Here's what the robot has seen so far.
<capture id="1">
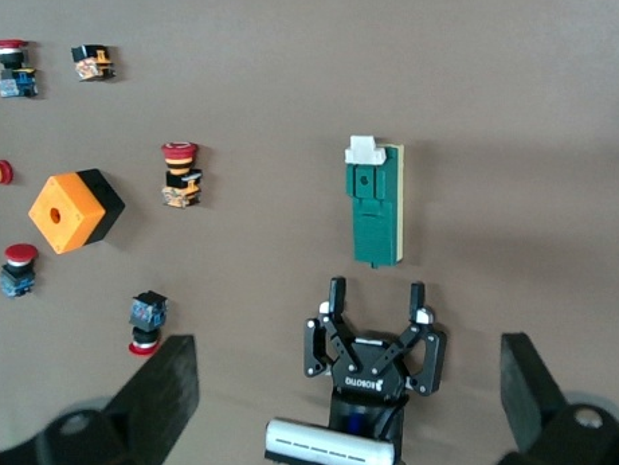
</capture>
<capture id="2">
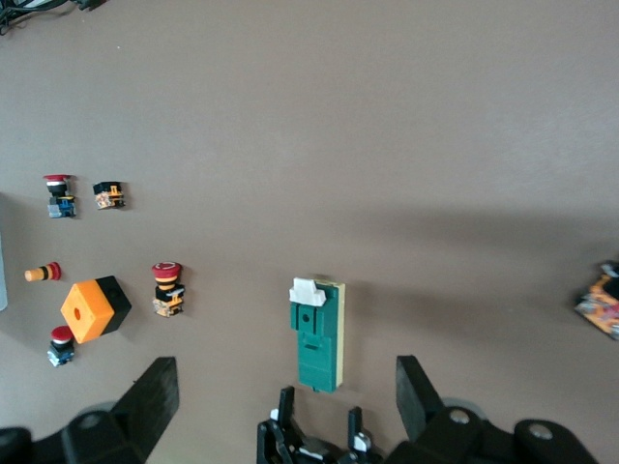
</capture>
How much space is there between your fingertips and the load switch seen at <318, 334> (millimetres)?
~228 mm

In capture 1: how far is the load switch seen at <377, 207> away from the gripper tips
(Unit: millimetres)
~345 mm

